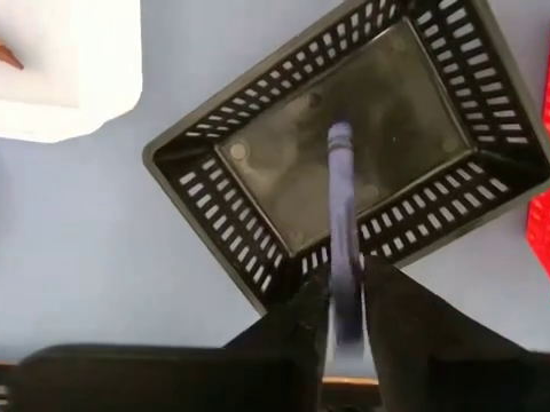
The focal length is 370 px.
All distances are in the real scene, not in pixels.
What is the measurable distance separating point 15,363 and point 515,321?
0.366 meters

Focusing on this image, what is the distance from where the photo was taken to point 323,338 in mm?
70

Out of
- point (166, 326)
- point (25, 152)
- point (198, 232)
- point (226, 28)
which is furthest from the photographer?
point (166, 326)

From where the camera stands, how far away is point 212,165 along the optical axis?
0.688 ft

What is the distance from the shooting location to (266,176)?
0.222m

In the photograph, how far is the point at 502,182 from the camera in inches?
6.68

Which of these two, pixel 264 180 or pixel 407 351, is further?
pixel 264 180

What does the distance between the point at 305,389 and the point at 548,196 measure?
198 millimetres

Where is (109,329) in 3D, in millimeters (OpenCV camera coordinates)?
(-119, 89, 276)

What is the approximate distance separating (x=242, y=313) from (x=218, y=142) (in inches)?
4.71

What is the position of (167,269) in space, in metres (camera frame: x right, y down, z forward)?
(-0.072, 0.043, 0.255)

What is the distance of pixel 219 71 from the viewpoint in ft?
0.694

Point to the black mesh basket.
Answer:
(275, 247)

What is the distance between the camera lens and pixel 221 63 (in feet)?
0.690

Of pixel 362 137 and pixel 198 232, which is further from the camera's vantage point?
pixel 362 137

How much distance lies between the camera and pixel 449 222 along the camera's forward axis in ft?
0.563

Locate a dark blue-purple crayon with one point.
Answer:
(340, 218)

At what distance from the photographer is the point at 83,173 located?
240mm

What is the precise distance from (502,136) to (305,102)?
10.2 cm
